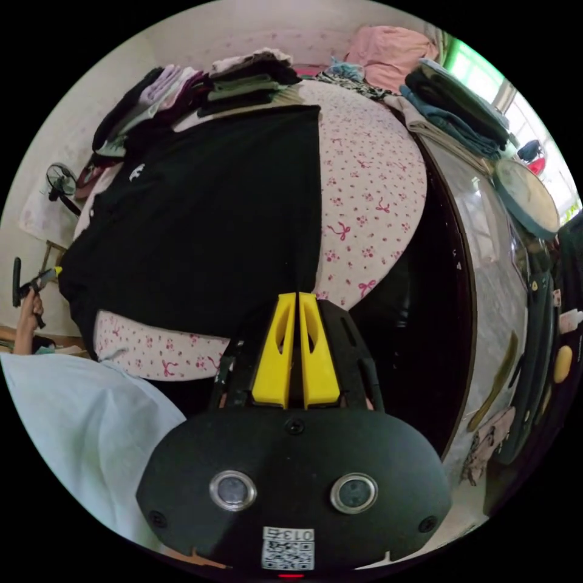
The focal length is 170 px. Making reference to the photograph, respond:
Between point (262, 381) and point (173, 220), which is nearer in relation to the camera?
point (262, 381)

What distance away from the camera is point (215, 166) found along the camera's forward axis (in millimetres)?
239

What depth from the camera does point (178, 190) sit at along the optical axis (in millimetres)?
233

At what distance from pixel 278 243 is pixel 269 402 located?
0.593ft

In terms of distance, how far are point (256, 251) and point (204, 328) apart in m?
0.116

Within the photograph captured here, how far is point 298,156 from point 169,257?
10.56 inches

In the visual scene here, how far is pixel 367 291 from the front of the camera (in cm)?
19.6

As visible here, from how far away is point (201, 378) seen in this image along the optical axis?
0.186 metres

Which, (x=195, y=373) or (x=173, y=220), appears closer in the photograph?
(x=195, y=373)

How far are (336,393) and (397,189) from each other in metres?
0.317

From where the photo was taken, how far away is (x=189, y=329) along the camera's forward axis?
0.193 meters

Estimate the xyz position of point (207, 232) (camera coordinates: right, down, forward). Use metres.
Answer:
(-0.120, -0.089, 0.214)

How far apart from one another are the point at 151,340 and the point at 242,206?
240mm

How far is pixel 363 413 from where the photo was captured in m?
0.046

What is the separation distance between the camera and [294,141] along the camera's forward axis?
0.243 metres

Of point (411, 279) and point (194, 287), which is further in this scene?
point (411, 279)

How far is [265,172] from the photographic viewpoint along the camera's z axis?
22.8 centimetres

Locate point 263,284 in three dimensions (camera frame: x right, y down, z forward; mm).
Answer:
(-34, -13, 196)

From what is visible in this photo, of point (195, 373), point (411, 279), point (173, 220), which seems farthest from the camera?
point (411, 279)

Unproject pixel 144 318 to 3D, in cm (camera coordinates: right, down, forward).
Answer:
(-22.4, 3.5, 19.8)

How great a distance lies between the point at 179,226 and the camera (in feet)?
0.724

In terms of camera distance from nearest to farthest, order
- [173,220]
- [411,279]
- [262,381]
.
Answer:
[262,381], [173,220], [411,279]

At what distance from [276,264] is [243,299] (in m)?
0.056
